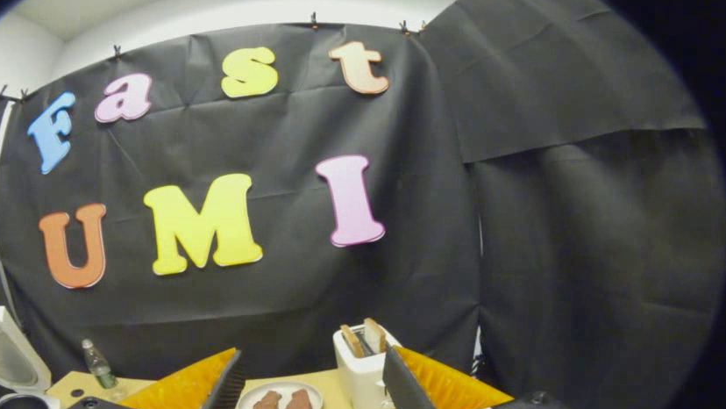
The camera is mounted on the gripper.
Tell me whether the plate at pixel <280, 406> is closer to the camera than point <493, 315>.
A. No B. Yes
B
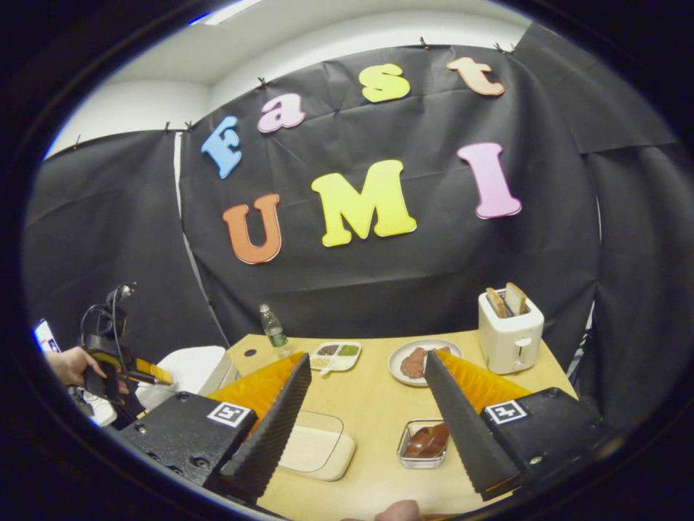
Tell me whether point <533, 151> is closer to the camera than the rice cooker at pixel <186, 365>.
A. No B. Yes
A
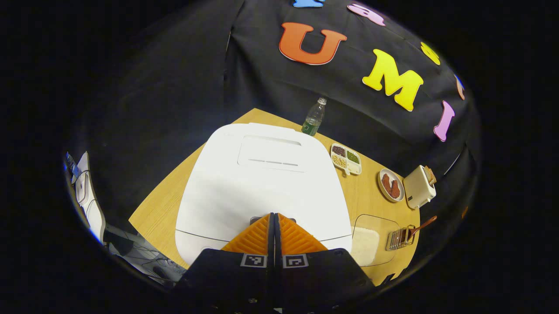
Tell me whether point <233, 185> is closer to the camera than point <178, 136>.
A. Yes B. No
A
